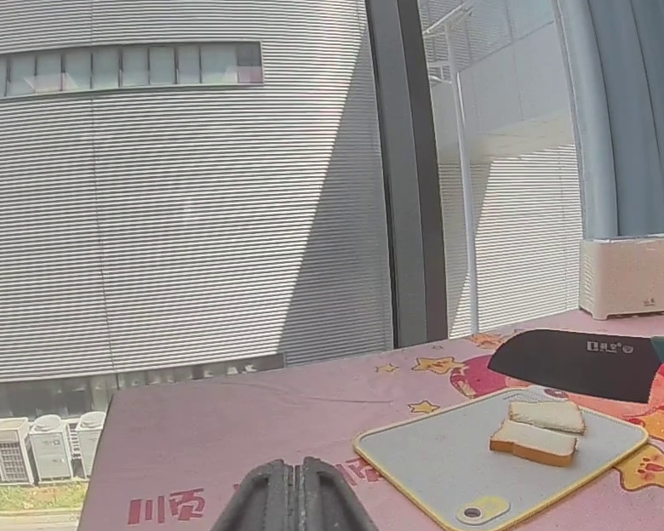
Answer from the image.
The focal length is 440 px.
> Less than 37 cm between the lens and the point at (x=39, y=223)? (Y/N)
N
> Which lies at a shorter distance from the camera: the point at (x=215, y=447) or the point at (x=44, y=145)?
The point at (x=215, y=447)
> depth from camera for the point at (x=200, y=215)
About 106.8 cm
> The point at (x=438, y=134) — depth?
About 127.6 cm
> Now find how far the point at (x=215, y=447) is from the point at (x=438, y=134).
About 110.1 cm
